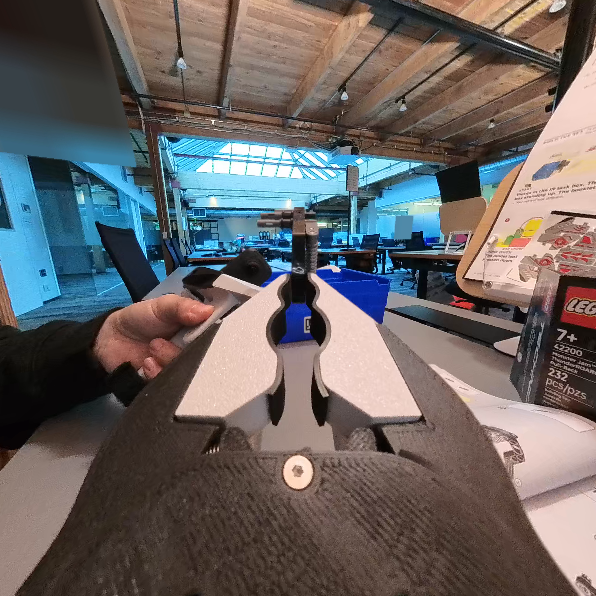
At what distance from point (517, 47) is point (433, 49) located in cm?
91.8

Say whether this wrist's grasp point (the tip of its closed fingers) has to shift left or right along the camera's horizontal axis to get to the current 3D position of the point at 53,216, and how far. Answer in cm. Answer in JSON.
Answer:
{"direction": "left", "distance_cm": 414.0}

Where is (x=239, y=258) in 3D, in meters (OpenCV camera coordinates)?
(-0.069, -0.047, 0.299)

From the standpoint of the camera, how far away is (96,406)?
268 mm

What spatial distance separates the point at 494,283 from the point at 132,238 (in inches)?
60.40

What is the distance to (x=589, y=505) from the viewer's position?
15.9 centimetres

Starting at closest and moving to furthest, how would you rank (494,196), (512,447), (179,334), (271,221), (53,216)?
1. (271,221)
2. (512,447)
3. (179,334)
4. (494,196)
5. (53,216)

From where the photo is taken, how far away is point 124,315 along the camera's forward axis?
21.9cm

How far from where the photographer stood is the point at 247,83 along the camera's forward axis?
160.26 inches

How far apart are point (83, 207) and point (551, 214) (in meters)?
6.15

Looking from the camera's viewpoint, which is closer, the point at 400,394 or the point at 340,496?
the point at 340,496

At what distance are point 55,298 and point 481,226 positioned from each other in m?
5.87

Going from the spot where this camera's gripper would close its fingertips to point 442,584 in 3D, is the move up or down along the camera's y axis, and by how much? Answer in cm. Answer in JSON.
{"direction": "down", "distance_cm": 5.7}

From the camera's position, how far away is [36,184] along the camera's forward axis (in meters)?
4.08

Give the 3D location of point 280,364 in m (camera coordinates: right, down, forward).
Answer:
(-0.006, 0.021, 0.078)

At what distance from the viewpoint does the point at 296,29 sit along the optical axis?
3.09 metres

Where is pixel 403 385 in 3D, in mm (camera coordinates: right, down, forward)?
(30, 25, 72)

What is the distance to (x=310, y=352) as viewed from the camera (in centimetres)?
39.8

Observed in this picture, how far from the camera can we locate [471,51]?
11.360 feet

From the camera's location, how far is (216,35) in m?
3.15

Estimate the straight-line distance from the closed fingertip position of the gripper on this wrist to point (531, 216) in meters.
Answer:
0.40

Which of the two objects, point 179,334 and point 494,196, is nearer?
point 179,334

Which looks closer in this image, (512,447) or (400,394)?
(400,394)

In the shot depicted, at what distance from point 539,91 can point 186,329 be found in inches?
260.88

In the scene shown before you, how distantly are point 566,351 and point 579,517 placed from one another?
0.11 m

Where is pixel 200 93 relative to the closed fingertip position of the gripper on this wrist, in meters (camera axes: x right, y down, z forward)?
(-1.675, -3.481, 4.123)

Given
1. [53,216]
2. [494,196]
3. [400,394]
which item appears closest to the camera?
[400,394]
